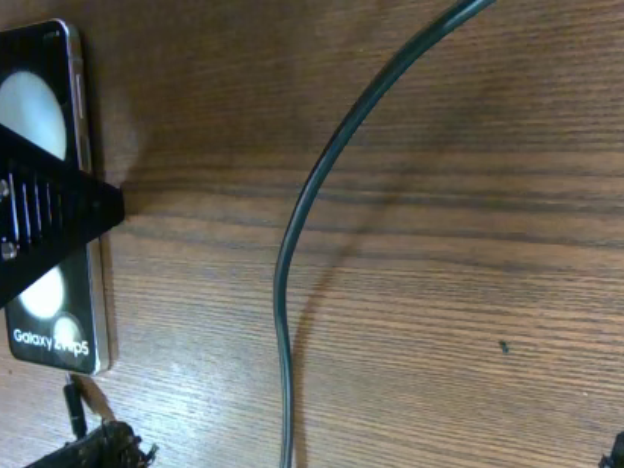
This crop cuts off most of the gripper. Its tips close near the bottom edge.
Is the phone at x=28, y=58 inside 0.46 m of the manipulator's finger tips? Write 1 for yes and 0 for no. 1
